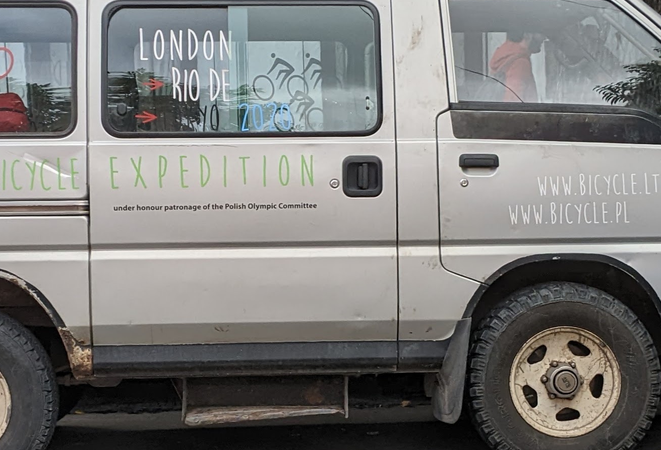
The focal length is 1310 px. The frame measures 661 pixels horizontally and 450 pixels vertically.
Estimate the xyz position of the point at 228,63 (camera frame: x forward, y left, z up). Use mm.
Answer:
(5312, 415, 654)

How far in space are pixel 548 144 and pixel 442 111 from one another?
458 mm

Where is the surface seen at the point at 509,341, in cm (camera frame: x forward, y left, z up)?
(541, -74, -48)

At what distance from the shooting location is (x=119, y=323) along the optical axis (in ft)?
17.4

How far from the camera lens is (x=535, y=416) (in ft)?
18.0

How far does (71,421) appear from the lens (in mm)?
6686

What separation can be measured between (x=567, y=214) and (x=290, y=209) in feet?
3.73

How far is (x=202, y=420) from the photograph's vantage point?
214 inches

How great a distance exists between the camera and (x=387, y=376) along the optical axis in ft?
22.0

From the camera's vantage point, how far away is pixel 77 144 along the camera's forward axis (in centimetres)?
522

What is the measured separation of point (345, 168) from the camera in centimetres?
527

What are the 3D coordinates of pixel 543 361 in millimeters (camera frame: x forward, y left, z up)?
(5490, -891, -571)

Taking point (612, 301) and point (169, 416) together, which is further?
point (169, 416)

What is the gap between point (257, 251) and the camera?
17.4ft

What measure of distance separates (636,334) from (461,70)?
1.31 metres

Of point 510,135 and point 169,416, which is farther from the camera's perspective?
point 169,416

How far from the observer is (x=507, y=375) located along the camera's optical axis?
5434 millimetres

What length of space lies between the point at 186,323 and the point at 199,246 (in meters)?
0.32

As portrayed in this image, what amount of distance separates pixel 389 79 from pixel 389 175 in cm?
40

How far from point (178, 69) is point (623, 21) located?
73.9 inches

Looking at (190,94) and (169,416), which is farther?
(169,416)
